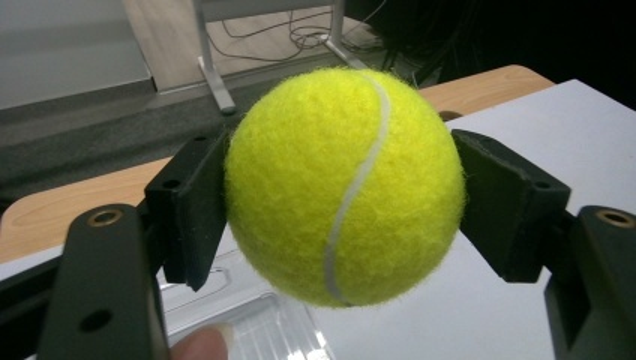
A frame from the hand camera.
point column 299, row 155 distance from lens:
80mm
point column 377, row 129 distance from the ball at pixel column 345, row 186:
16mm
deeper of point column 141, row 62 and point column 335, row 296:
point column 141, row 62
